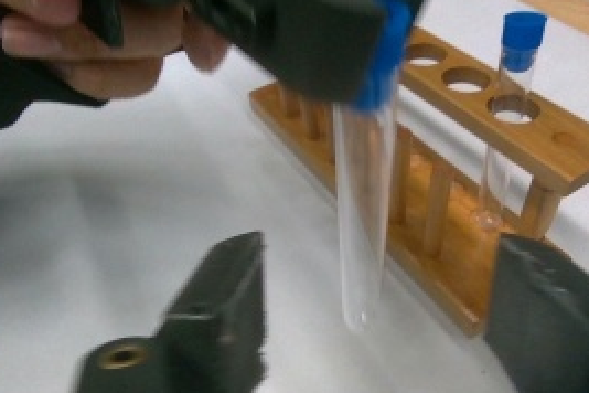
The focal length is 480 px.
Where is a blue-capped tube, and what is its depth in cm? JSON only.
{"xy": [365, 118], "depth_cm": 10.4}
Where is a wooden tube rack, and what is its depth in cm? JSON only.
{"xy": [559, 149], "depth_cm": 19.1}
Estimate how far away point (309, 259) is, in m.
0.271
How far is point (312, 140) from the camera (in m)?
0.316
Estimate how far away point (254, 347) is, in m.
0.089
